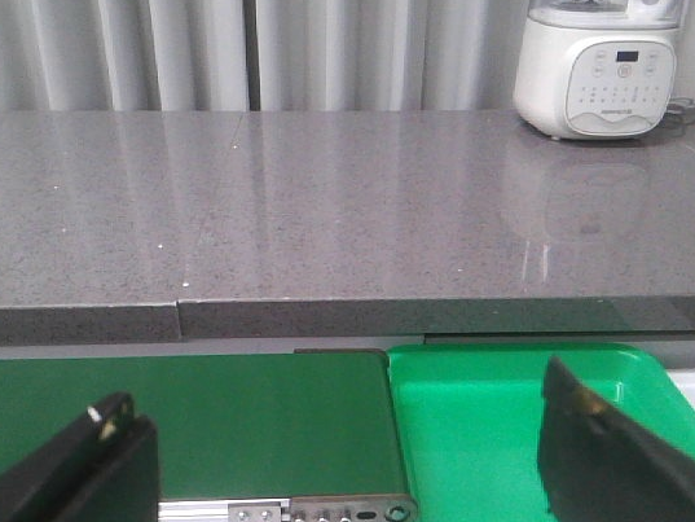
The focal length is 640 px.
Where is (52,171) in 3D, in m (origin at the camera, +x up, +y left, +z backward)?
(0.120, 0.395, -0.848)

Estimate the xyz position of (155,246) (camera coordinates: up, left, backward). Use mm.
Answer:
(15, 199, -657)

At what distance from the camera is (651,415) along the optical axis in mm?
575

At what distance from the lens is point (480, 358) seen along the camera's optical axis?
0.612 metres

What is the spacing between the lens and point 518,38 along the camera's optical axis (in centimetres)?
112.2

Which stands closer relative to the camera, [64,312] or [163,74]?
[64,312]

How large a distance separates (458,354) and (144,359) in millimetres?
286

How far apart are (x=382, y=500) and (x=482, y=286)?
24.7cm

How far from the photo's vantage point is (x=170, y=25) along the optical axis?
3.475 ft

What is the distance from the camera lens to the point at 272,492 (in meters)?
0.415

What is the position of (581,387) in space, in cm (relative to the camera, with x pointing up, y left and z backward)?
(-2.1, -3.9, -10.9)

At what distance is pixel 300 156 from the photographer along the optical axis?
92.6 centimetres

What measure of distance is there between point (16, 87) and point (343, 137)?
0.604m

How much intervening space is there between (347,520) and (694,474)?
362 mm

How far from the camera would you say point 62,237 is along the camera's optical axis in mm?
671

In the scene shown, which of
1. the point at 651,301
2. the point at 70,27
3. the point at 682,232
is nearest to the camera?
the point at 651,301

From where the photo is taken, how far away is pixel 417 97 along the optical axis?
1.161m

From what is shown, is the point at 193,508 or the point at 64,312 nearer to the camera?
the point at 193,508

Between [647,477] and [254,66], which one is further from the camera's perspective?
[254,66]

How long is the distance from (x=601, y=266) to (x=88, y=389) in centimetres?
48.2

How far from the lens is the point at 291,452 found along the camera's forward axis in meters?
0.446

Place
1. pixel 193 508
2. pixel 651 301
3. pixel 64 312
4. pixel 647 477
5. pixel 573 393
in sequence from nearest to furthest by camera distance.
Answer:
1. pixel 647 477
2. pixel 573 393
3. pixel 193 508
4. pixel 64 312
5. pixel 651 301

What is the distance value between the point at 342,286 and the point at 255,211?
200 mm
